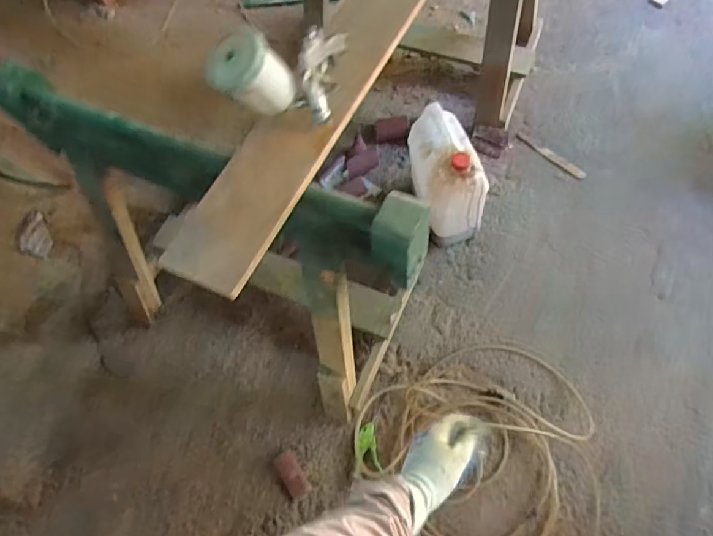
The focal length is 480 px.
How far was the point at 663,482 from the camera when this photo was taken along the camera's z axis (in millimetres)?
1136

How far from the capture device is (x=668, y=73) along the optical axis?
1.499 meters

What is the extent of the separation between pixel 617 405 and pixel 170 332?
1222mm

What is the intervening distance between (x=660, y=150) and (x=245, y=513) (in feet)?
5.061

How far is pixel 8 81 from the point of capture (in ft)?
2.765

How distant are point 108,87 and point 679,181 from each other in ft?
6.291

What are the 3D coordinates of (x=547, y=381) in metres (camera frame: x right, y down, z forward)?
(0.493, 0.293, 1.245)

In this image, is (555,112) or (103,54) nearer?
(555,112)

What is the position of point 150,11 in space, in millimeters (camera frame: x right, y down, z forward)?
(-735, -912, 1724)

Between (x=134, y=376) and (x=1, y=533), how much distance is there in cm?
49.6

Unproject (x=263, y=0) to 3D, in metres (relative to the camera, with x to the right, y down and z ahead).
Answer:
(-0.347, -0.990, 1.791)

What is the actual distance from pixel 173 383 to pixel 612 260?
126.9 cm

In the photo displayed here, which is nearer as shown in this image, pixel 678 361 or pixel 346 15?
pixel 346 15

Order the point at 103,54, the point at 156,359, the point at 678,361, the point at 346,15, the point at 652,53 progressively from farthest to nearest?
the point at 103,54
the point at 652,53
the point at 156,359
the point at 678,361
the point at 346,15

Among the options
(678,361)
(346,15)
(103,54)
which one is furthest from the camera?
(103,54)

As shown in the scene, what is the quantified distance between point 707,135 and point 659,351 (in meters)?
0.703

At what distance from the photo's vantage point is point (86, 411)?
4.412 ft

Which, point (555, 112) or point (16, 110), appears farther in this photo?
point (555, 112)

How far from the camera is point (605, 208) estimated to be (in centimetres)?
138.8

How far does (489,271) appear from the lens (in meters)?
1.377

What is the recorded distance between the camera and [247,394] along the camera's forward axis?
1.324 metres

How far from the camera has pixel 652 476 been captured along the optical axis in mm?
1143

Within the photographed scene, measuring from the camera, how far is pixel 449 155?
3.674ft
